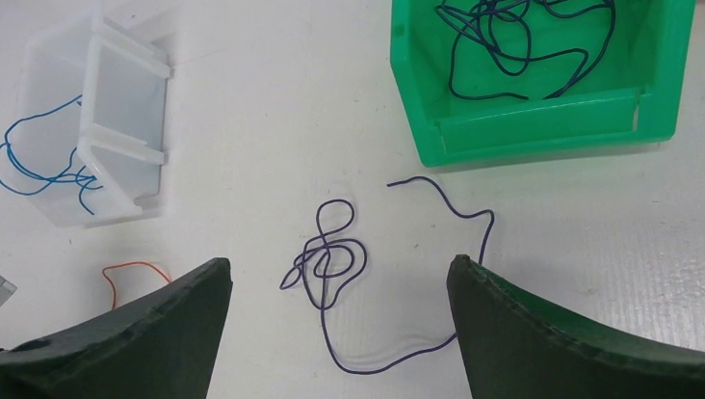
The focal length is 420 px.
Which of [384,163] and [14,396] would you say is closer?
[14,396]

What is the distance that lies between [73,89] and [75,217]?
5.24 inches

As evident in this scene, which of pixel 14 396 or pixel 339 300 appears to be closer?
pixel 14 396

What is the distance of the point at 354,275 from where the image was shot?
283mm

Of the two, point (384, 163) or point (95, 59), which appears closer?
point (384, 163)

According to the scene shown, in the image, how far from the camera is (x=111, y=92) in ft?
1.14

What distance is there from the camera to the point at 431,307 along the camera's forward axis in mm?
256

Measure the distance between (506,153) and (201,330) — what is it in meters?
0.18

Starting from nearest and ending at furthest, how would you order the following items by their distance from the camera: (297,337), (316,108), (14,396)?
1. (14,396)
2. (297,337)
3. (316,108)

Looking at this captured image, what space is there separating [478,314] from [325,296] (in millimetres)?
183

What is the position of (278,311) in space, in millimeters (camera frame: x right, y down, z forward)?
(-55, 83, 304)

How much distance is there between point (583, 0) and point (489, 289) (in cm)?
22.2

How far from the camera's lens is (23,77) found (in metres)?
0.39

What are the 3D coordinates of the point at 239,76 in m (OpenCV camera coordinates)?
(-0.101, -0.109, 0.372)

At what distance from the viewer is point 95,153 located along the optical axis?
0.33 m

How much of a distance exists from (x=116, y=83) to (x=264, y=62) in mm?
129

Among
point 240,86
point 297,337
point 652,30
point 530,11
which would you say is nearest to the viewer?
point 652,30

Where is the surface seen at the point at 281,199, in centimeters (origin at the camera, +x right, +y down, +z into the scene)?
(-5.5, 0.0, 32.3)

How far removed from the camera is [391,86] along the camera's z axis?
0.30m

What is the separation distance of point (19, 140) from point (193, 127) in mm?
157

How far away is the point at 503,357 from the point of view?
0.10 meters

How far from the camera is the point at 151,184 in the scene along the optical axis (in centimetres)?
37.8

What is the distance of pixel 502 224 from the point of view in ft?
0.81
